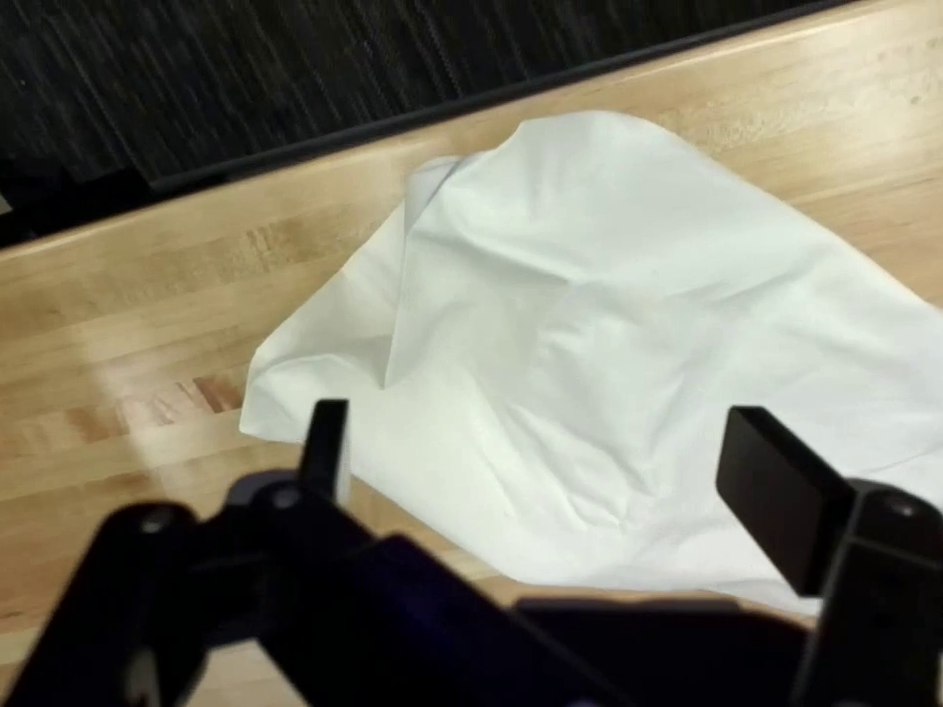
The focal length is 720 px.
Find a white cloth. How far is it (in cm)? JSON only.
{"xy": [593, 324], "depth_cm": 29.0}
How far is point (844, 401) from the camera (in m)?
0.316
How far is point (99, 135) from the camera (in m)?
1.466
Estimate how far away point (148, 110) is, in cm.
143.8
